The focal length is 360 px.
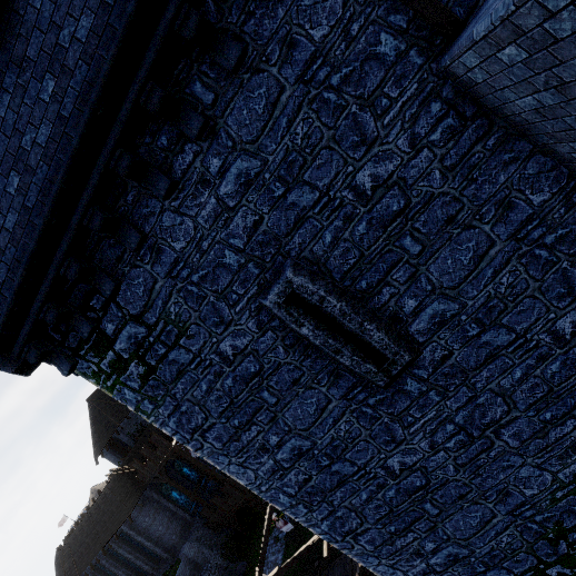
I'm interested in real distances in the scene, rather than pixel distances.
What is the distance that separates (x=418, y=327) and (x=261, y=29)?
4.70m

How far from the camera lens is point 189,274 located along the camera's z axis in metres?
5.73

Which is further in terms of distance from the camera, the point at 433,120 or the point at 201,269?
the point at 201,269

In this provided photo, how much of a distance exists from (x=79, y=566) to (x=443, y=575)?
44.3m

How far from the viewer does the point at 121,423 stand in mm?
41851

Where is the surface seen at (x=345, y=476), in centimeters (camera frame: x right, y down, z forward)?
(104, 346, 672)

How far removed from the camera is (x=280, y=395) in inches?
248

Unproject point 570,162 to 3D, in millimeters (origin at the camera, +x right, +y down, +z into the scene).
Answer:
(3365, -1498, 4364)

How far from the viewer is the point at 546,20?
98.4 inches

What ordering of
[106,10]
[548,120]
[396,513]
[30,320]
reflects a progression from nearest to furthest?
[548,120] → [106,10] → [30,320] → [396,513]

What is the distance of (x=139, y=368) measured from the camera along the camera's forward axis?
649 centimetres

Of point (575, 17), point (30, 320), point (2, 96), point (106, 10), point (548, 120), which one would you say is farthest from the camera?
point (30, 320)

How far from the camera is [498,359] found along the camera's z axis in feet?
18.4

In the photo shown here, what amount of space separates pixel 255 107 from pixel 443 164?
2.63 metres

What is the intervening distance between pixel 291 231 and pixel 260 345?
2006 millimetres

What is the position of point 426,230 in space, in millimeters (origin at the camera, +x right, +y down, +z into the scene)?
(1936, -812, 5076)

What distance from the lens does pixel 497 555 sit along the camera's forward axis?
6886mm

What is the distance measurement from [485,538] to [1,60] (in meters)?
10.8

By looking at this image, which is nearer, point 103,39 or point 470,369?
point 103,39

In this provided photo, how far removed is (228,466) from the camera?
23.1 ft

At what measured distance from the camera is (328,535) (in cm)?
734

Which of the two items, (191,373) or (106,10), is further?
(191,373)

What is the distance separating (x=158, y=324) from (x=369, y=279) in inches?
143
